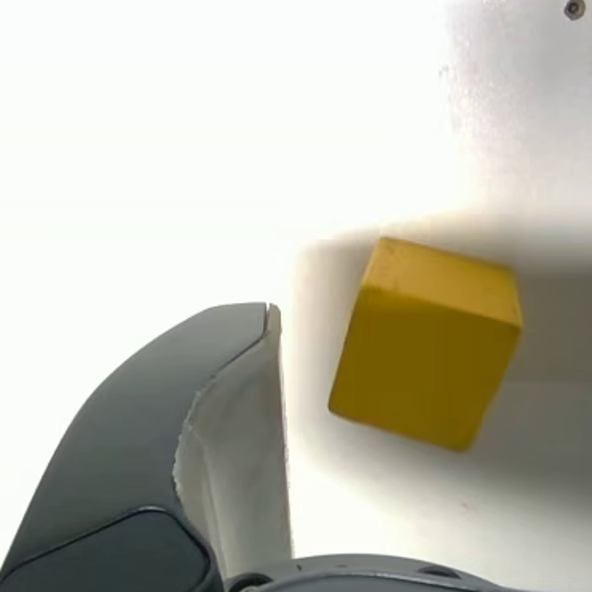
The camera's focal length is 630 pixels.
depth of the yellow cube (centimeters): 15.6
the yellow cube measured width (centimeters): 4.0
